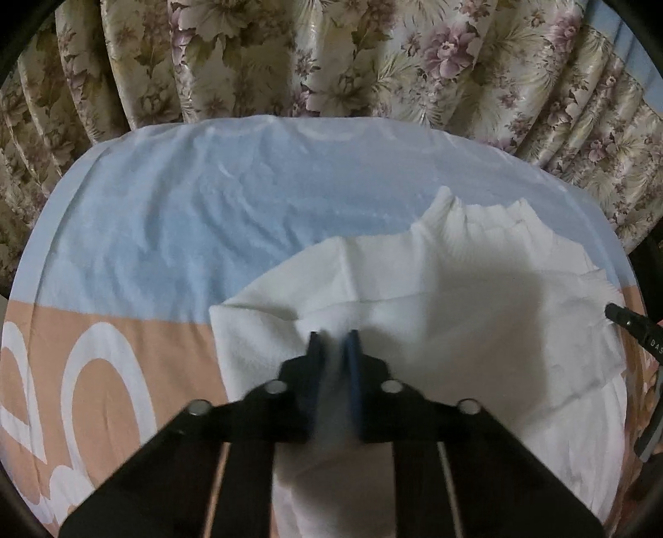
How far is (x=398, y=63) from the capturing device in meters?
0.357

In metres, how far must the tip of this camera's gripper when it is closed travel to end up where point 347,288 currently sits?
0.031

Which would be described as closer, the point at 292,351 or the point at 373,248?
the point at 292,351

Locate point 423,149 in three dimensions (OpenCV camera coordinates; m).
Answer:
(0.102, -0.137, 0.249)

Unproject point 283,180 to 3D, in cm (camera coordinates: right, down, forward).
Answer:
(-4.0, -7.4, 19.6)

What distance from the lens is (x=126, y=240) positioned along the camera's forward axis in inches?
5.90

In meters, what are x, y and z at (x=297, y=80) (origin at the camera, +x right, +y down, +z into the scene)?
(-0.064, -0.359, 0.377)

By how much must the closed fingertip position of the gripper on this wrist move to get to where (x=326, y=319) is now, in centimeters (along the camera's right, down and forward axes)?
(-0.3, -1.0, 0.2)

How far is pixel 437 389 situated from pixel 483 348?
4.3 centimetres

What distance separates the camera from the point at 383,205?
0.647 ft

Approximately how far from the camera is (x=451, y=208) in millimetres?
194

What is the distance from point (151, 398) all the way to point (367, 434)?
0.420 ft

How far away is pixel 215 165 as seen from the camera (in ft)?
0.640

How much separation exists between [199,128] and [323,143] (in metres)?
0.140

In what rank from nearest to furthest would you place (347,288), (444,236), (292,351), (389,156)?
1. (292,351)
2. (347,288)
3. (444,236)
4. (389,156)

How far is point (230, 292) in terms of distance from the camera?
5.80 inches

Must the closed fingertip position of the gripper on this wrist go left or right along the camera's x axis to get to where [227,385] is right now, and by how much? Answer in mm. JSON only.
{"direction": "left", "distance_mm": 53}

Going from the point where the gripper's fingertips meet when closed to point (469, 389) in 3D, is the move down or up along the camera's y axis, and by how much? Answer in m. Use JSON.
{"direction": "down", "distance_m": 0.037}

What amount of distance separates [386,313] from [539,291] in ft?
0.496

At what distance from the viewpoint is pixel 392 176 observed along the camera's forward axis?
0.216 m

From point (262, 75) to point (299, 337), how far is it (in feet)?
1.669

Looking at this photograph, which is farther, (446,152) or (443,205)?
(446,152)

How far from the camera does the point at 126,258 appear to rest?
14.4 cm

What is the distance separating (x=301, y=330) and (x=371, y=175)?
0.496ft

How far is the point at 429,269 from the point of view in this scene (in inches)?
6.50

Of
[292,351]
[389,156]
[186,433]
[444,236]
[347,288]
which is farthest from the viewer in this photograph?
[389,156]

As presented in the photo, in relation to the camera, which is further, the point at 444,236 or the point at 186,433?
the point at 444,236
